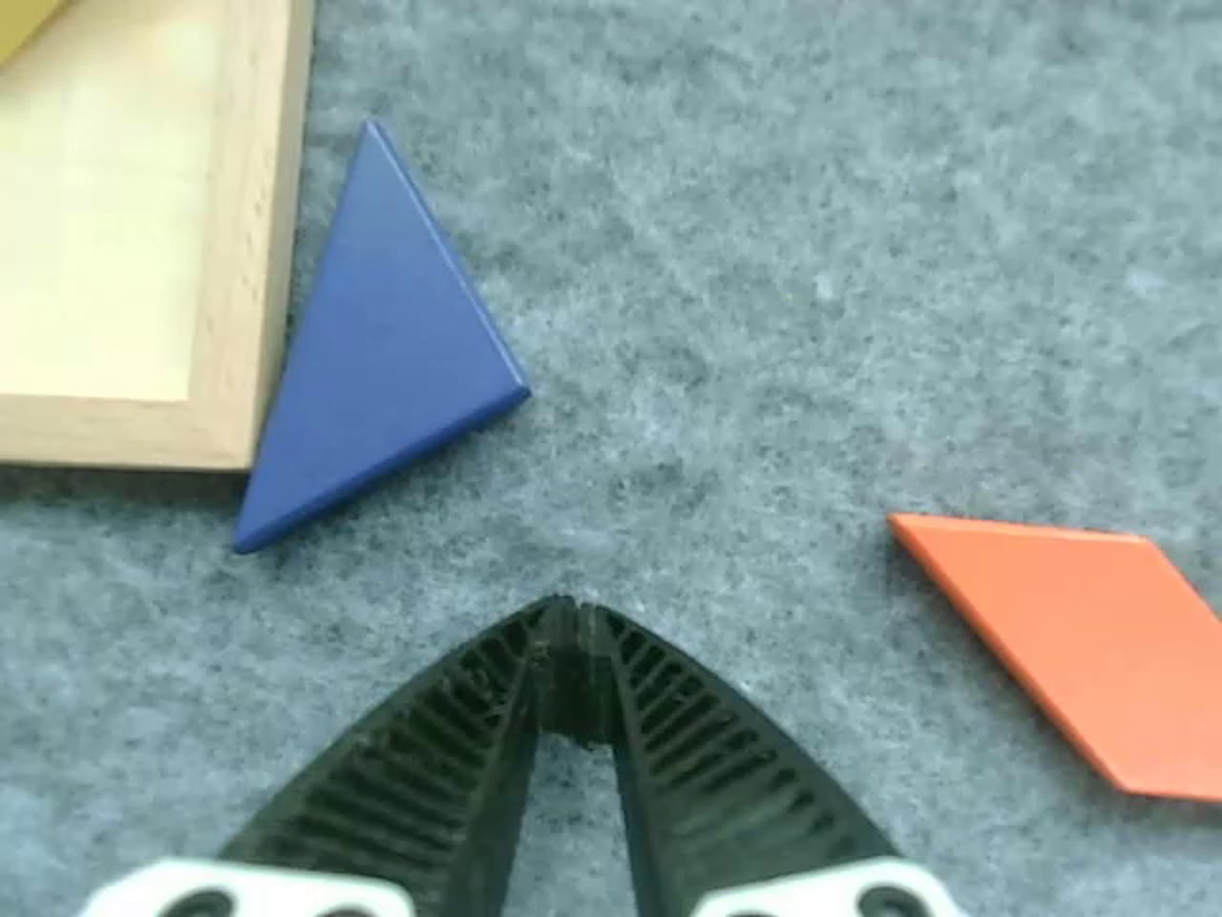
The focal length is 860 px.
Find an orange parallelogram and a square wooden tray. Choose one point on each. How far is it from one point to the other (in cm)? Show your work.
Orange parallelogram: pixel (1093, 619), depth ~ 12.1 cm
Square wooden tray: pixel (149, 113), depth ~ 13.4 cm
Gap across the image ~ 15.9 cm
Depth gap = 13.4 - 12.1 = 1.3 cm
Total distance = sqrt(gap across the image**2 + depth gap**2) = sqrt(15.9**2 + 1.3**2) = 16.0 cm
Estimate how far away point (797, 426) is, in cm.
13.2
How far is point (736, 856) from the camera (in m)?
0.08
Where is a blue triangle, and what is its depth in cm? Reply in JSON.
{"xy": [401, 363], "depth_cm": 12.3}
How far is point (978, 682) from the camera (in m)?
0.13
